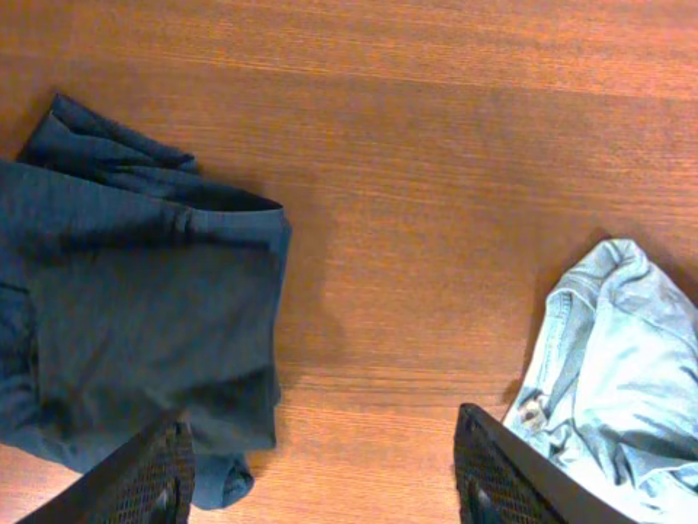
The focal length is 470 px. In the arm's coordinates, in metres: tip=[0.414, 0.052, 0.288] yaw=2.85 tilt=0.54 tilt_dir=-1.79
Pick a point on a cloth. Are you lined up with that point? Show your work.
Cloth: pixel (650, 408)
Where the gripper would land: (341, 332)
Offset right in the picture ≈ 0.248 m
Offset up in the picture ≈ -0.057 m
Picture right, in the arm's axes = (cos(yaw), sin(yaw)) = (cos(2.85), sin(2.85)) = (-0.958, 0.287)
Picture up, in the arm's axes = (-sin(yaw), cos(yaw)) = (-0.287, -0.958)
Move = offset right × picture right + offset up × picture up = 0.248 × (-0.958, 0.287) + (-0.057) × (-0.287, -0.958) = (-0.221, 0.126) m
Target = tip + move = (0.414, 0.052) + (-0.221, 0.126) = (0.193, 0.178) m
Distance to move = √((-0.221)² + 0.126²) = 0.254 m
Lined up (within 0.02 m)? 0.254 ≥ 0.02, so no
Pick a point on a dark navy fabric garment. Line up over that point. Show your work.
Dark navy fabric garment: pixel (95, 233)
Where the gripper would land: (341, 332)
Offset right in the picture ≈ -0.183 m
Offset up in the picture ≈ 0.074 m
Picture right, in the arm's axes = (cos(yaw), sin(yaw)) = (cos(2.85), sin(2.85)) = (-0.958, 0.287)
Picture up, in the arm's axes = (-sin(yaw), cos(yaw)) = (-0.287, -0.958)
Move = offset right × picture right + offset up × picture up = -0.183 × (-0.958, 0.287) + 0.074 × (-0.287, -0.958) = (0.154, -0.123) m
Target = tip + move = (0.414, 0.052) + (0.154, -0.123) = (0.568, -0.071) m
Distance to move = √(0.154² + (-0.123)²) = 0.197 m
Lined up to begin with (within 0.02 m)? 0.197 ≥ 0.02, so no
